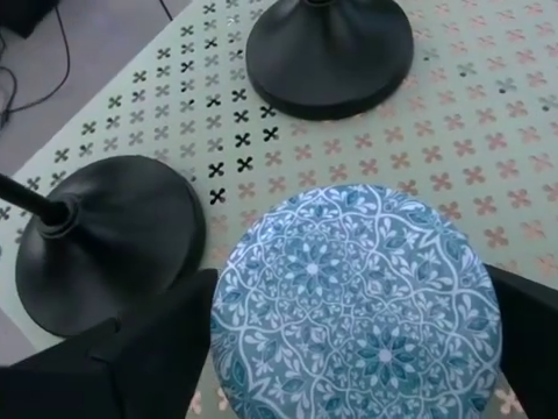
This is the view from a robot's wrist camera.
Query: What's the camera's distance to the bases at <107, 238>?
Result: ~4.6 inches
Query: Say whether the arm needs to shift left or right to align with the bases at <107, 238>.
Result: left
Query: From the gripper's perspective, how far above or below its aim is the bases at <107, 238>?
Result: up by 0.3 inches
